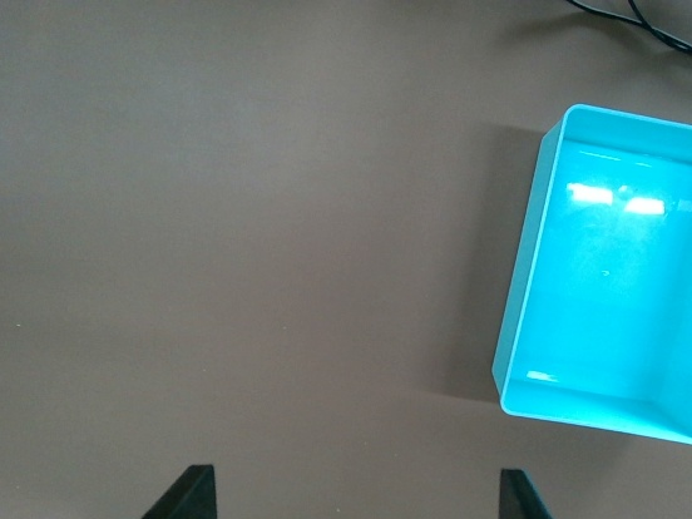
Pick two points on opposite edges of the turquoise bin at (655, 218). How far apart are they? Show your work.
Real span ≈ 31.8 cm
Edge pixels: (609, 429), (676, 123)
Apparent span = √((676 - 609)² + (429 - 123)²) = 313 px
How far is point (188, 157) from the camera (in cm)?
57.1
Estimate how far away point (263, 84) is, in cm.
55.8
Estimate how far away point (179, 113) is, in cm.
56.2
